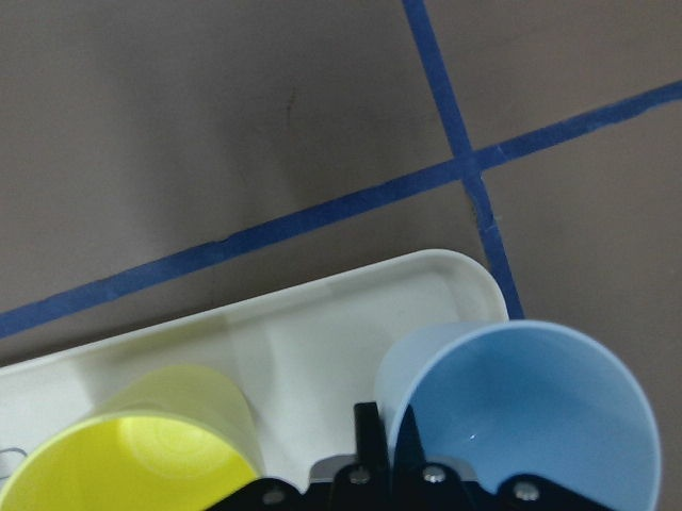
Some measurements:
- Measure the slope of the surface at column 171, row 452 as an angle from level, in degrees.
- 4 degrees.
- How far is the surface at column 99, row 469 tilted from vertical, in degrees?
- 10 degrees.
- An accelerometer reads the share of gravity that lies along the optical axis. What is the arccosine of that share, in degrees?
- 10 degrees.
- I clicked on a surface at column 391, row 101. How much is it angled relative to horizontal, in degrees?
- 0 degrees.
